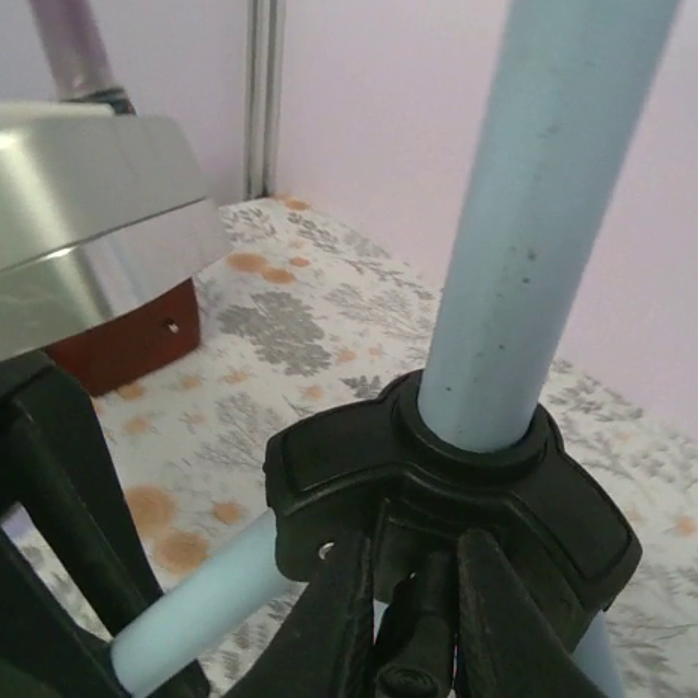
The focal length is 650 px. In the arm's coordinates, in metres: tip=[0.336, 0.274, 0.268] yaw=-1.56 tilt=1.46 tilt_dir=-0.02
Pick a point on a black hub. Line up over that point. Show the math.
Black hub: at (453, 487)
Going straight down, the gripper lands at: (421, 572)
Gap right in the picture: about 0.002 m
Gap up in the picture: about 0.008 m
Picture right, in the arm's axes = (cos(yaw), sin(yaw)) = (cos(-1.56), sin(-1.56)) = (0.011, -1.000)
Picture up, in the arm's axes = (-sin(yaw), cos(yaw)) = (1.000, 0.011)
Move = gap right * picture right + gap up * picture up = 0.002 * (0.011, -1.000) + 0.008 * (1.000, 0.011) = (0.008, -0.002) m
Goal = tip + move = (0.336, 0.274) + (0.008, -0.002) = (0.344, 0.272) m
Length of the move = sqrt(0.008^2 + (-0.002)^2) = 0.008 m
Lined up to begin with (within 0.02 m)? 0.008 < 0.02, so yes
